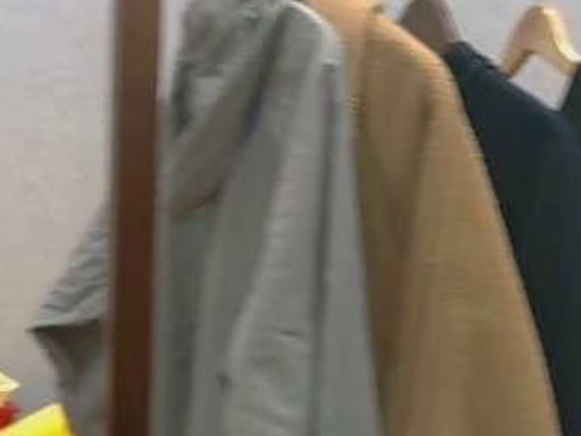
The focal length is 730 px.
Question: Point to a tan coat. Answer "not visible" if you can't see it.
Answer: [451, 310]

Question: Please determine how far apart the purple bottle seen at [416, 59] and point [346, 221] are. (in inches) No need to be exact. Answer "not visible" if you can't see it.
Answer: not visible

